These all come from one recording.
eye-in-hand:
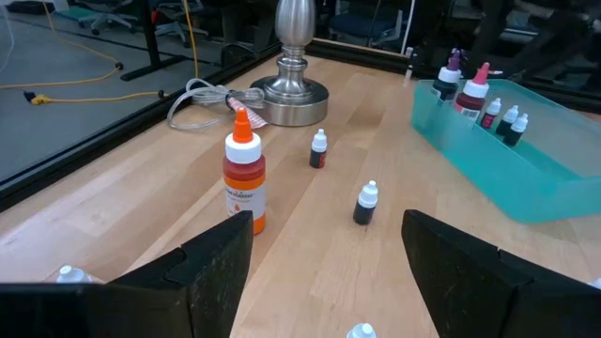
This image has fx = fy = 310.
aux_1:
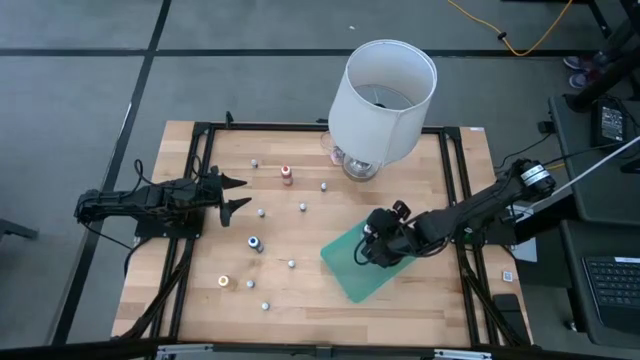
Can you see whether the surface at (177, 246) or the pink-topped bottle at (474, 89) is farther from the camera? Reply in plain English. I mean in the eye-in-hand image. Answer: My answer is the pink-topped bottle at (474, 89).
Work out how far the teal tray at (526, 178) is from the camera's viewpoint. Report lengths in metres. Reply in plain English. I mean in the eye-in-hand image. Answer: The depth is 0.304 m.
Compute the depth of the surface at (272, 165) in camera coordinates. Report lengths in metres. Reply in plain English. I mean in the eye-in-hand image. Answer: Roughly 0.376 m from the viewpoint.
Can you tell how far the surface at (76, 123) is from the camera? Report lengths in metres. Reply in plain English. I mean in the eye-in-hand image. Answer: Maybe 2.081 m.
